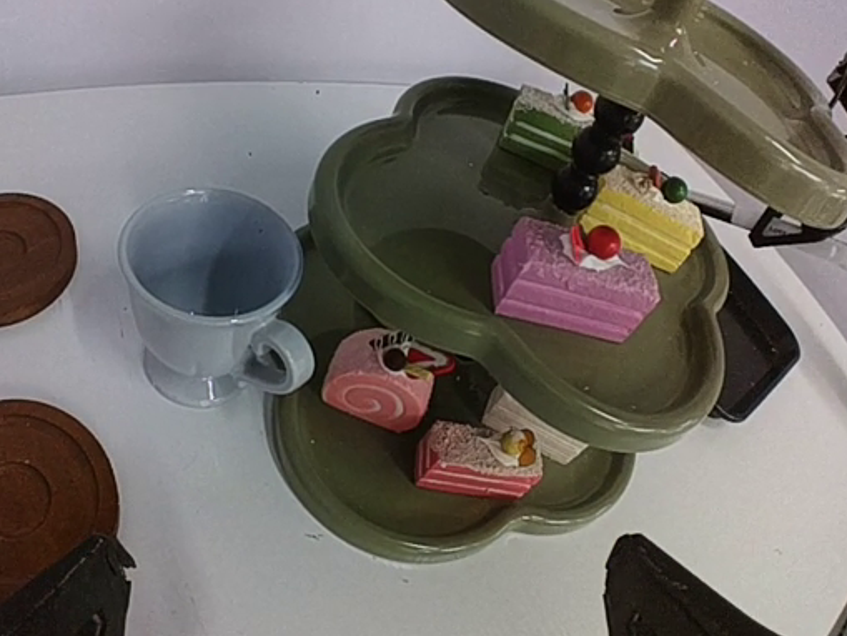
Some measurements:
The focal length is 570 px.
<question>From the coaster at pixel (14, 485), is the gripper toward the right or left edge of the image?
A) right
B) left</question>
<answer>A</answer>
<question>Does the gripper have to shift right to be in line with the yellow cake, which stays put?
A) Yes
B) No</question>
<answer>A</answer>
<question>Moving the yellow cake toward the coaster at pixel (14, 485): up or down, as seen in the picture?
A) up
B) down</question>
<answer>B</answer>
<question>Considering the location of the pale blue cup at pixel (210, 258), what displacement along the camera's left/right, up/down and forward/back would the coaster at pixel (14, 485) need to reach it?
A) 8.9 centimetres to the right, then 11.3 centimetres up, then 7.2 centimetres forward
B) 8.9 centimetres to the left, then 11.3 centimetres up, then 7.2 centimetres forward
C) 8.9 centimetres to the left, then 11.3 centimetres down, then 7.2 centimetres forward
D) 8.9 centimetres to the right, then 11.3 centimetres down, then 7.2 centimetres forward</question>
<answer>A</answer>
